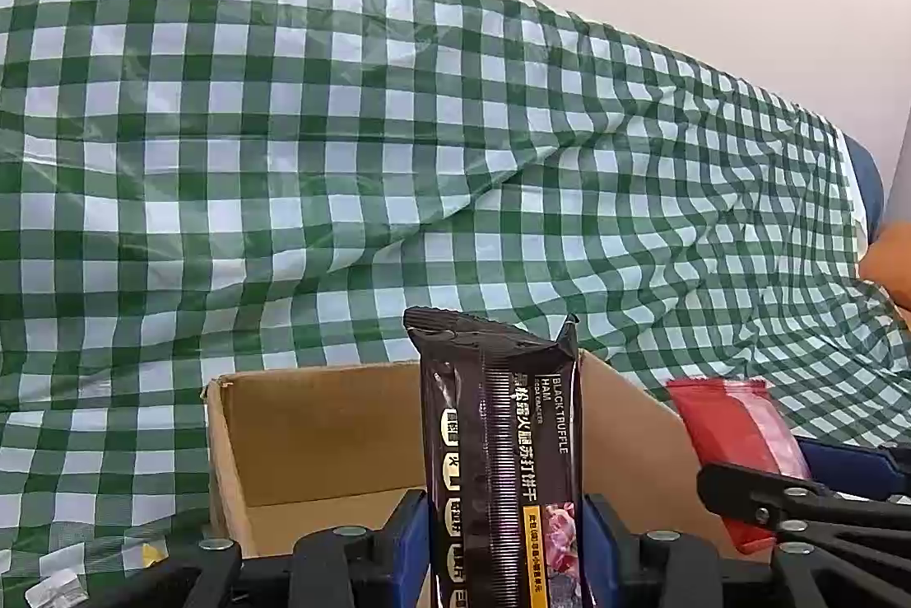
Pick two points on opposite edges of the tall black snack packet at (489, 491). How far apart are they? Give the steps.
Physical span ~ 3.5 cm
Edges: (428, 497), (581, 484)
Apparent span = sqrt((581 - 428)**2 + (497 - 484)**2) = 154 px
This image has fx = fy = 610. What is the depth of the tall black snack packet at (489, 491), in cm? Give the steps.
Distance = focal length * physical span / apparent span = 610 * 3.5 / 154 = 13.9 cm
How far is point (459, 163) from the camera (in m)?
0.664
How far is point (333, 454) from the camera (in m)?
0.399
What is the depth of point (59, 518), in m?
0.338
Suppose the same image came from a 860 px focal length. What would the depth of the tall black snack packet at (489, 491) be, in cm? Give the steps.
Distance = focal length * physical span / apparent span = 860 * 3.5 / 154 = 19.5 cm
